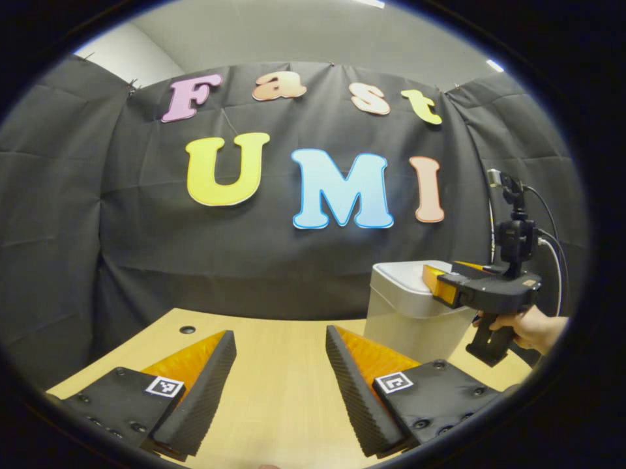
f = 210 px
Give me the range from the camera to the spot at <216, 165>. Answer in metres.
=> That's 0.651m.
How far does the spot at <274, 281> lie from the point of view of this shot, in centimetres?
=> Somewhere near 69.0cm.
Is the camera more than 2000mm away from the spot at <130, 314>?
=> No
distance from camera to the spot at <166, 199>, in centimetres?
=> 62.2cm, roughly.
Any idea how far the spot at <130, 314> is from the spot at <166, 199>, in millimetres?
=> It comes to 635mm.
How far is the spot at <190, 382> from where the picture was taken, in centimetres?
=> Somewhere near 6.3cm.
